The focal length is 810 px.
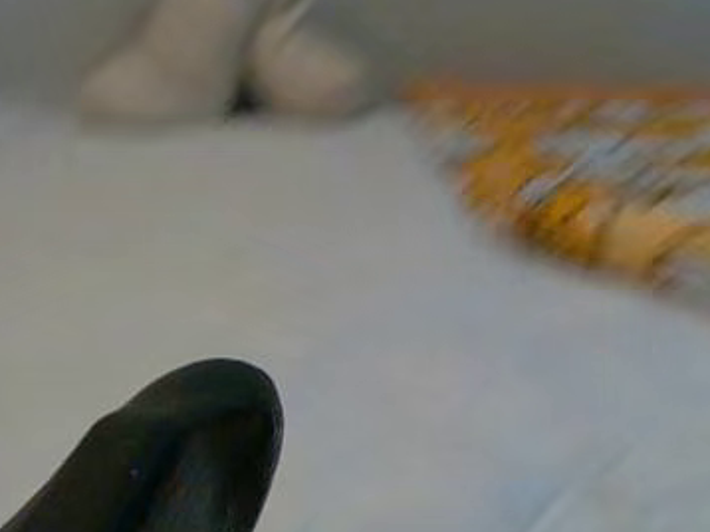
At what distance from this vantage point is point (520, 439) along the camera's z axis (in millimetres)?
523

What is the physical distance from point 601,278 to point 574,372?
186mm

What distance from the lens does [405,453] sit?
0.516m

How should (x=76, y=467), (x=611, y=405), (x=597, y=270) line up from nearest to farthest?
(x=76, y=467) → (x=611, y=405) → (x=597, y=270)

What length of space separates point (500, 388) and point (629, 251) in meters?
0.240

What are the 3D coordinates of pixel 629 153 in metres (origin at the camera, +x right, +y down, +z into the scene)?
(0.398, -0.162, 1.152)

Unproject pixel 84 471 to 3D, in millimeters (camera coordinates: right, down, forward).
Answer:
(-24, 18, 74)

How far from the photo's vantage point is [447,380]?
1.951ft

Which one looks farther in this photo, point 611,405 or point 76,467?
point 611,405

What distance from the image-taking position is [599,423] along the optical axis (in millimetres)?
534

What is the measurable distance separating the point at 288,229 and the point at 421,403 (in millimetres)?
387

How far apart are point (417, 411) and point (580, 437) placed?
11.2cm

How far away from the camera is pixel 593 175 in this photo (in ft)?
3.442

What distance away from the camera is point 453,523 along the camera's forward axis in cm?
46.7

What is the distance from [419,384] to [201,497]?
0.518 m

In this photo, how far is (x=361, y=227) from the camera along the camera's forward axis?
2.968 feet

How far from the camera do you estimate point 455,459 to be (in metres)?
0.509

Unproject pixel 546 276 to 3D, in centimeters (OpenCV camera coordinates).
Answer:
(18.4, 1.1, 76.7)

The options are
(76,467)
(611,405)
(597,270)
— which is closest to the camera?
(76,467)

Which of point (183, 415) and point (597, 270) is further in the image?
point (597, 270)

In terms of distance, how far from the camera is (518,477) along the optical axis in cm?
49.4

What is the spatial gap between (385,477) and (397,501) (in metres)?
0.021
